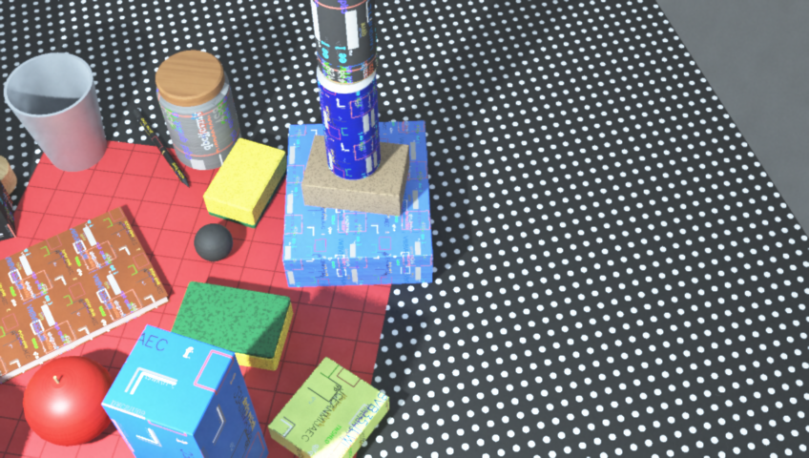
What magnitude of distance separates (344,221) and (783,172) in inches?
56.61

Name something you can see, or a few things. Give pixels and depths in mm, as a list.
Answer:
- sponge [236,322]: 929 mm
- box [183,401]: 700 mm

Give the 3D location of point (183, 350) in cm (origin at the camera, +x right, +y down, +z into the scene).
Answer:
(-16.6, 9.1, 72.4)

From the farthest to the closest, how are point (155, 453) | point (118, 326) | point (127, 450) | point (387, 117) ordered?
point (387, 117)
point (118, 326)
point (127, 450)
point (155, 453)

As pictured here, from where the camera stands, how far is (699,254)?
1.004 m

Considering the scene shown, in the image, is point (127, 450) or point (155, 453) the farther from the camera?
point (127, 450)

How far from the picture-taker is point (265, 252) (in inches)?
39.86

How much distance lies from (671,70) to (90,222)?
690 millimetres

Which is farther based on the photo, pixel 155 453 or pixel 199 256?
pixel 199 256

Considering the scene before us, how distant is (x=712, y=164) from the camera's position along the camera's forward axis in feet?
3.516

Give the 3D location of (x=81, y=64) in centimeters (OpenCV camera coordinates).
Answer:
(-34.4, -17.5, 102.9)

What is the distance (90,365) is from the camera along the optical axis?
34.18 inches

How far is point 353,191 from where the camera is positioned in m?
0.948

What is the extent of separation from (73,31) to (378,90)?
1.300 feet

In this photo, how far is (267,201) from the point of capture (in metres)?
1.040

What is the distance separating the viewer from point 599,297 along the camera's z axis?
3.203 feet

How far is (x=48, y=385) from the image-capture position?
0.846 meters

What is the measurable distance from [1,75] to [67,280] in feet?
1.086
